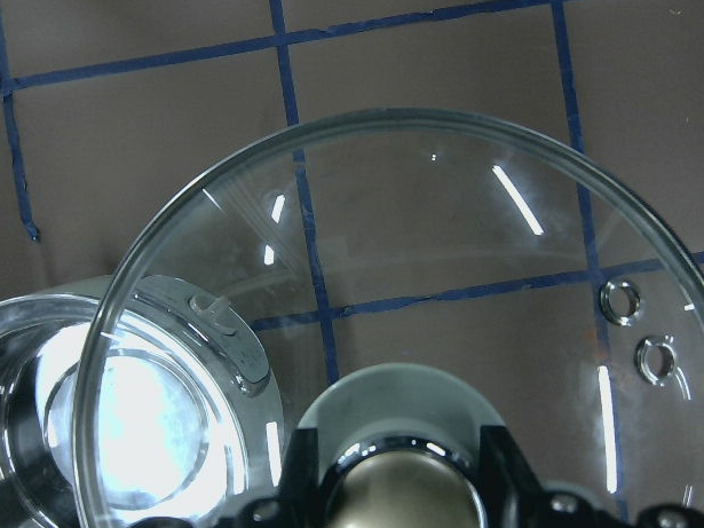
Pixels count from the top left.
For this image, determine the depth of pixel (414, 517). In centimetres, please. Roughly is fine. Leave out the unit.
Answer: 14
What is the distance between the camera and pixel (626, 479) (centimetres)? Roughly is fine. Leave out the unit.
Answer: 45
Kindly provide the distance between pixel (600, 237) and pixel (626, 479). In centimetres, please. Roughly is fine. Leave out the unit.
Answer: 21
